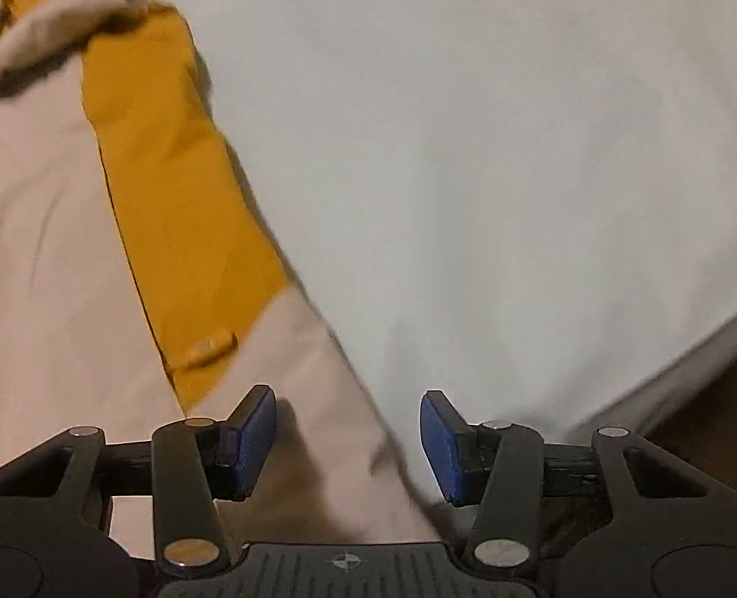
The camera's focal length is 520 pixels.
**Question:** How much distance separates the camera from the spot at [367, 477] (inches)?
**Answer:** 5.6 in

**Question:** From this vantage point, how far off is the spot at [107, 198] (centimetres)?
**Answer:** 25.0 cm

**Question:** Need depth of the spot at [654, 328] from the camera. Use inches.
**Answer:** 7.1 in

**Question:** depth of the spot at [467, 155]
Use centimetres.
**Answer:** 23.7 cm

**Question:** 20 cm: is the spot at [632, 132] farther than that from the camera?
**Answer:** Yes

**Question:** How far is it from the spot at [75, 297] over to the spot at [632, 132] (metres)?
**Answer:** 0.287 m

